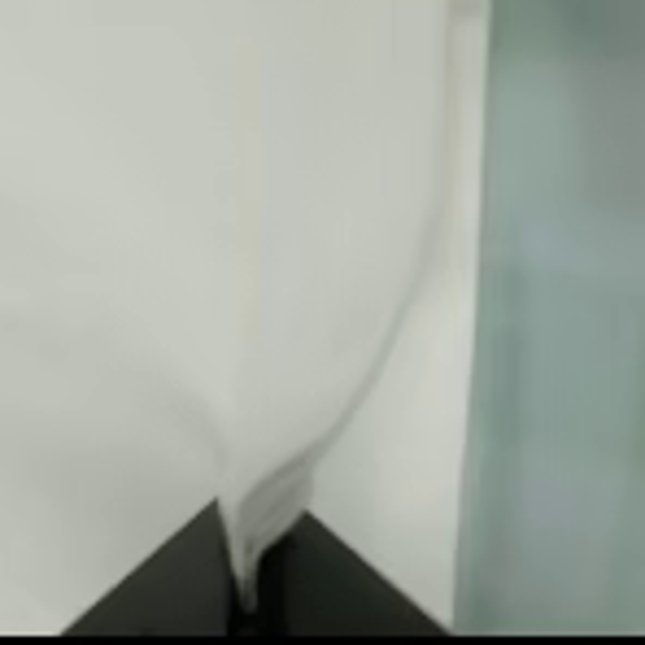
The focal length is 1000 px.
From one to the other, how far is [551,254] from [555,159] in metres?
0.02

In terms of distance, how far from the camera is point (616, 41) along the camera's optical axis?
7.43 inches

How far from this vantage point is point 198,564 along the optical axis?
0.503 feet

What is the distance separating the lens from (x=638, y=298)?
205 mm

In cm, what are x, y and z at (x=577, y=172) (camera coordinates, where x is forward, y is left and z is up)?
(20.0, -5.0, 2.9)

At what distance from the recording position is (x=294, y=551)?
0.16 metres

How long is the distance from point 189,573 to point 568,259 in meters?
0.10

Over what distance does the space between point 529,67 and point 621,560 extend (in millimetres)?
109

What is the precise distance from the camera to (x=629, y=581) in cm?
22.8

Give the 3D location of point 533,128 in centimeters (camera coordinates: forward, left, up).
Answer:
(20.1, -4.1, 3.8)

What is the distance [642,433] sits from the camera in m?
0.21

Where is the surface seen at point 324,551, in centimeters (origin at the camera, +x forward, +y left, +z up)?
(16.1, 0.0, -3.7)

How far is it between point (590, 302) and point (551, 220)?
19mm

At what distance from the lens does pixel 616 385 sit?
21.3cm

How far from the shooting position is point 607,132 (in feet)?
0.64

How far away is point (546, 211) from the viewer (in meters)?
0.21
